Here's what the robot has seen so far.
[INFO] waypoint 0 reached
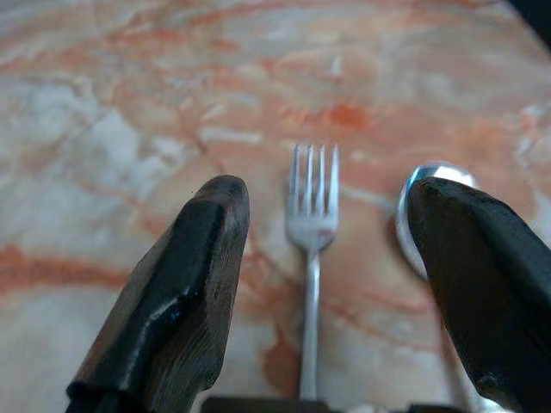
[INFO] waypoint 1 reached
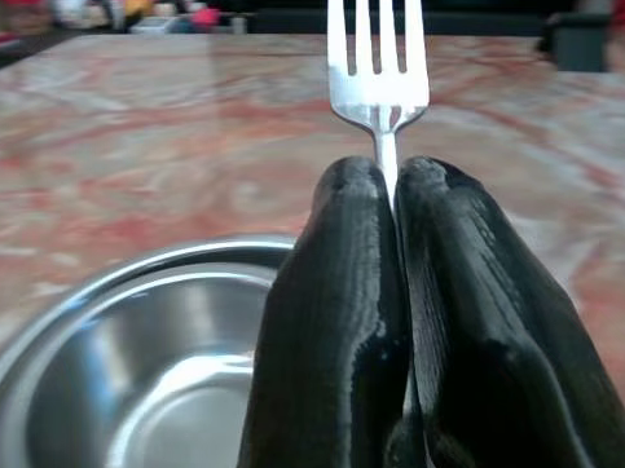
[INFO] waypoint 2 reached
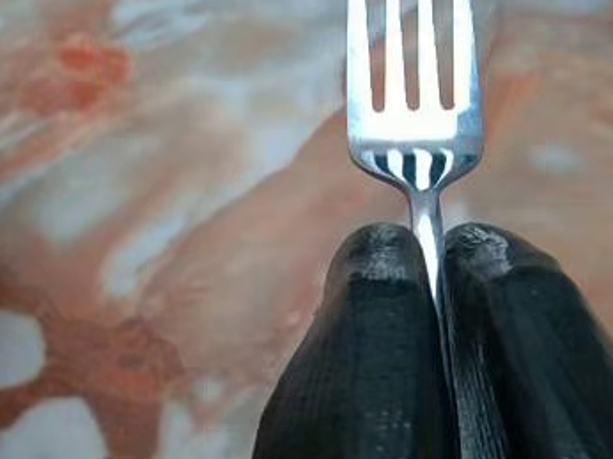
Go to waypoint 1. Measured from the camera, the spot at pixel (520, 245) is 70 millimeters away.
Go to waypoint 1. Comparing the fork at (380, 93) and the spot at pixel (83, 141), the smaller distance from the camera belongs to the fork at (380, 93).
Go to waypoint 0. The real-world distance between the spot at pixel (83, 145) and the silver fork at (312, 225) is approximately 135 millimeters.
